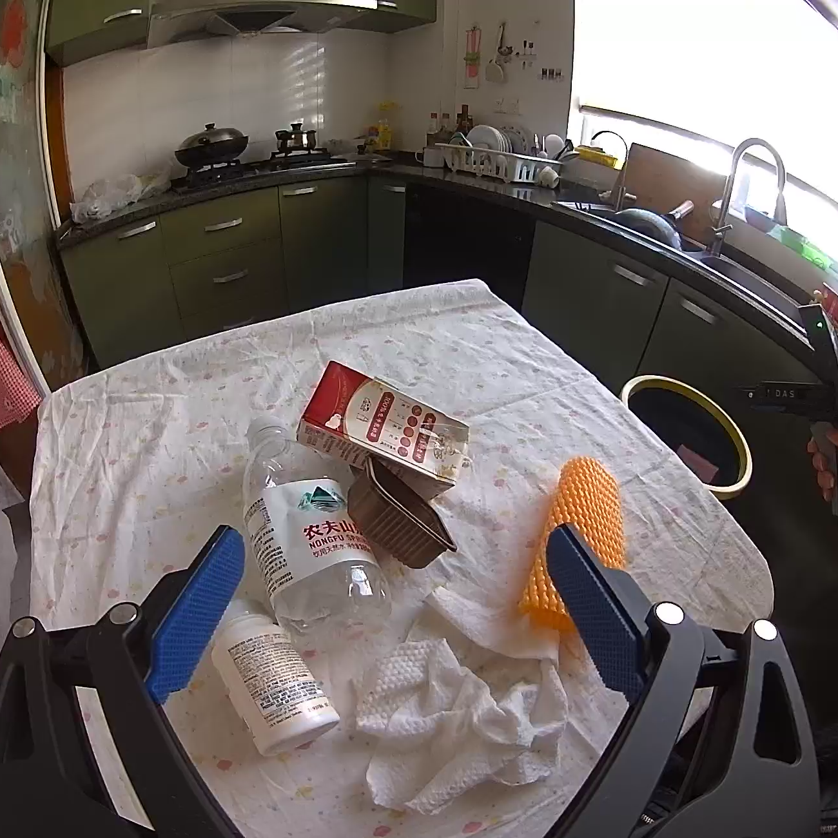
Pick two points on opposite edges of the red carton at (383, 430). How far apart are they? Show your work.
True size ≈ 11.3 cm
Opposite edges: (311, 398), (461, 465)
Size in the image = √((461 − 311)² + (465 − 398)²) = 164 px
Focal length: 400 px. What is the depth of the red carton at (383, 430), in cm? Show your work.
Distance = focal length × true size / size in the image = 400 × 11.3 / 164 = 27.6 cm
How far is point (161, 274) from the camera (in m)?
1.22
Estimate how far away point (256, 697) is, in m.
0.15
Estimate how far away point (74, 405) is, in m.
0.34
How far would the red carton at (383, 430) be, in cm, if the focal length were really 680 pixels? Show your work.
Distance = focal length × true size / size in the image = 680 × 11.3 / 164 = 46.9 cm
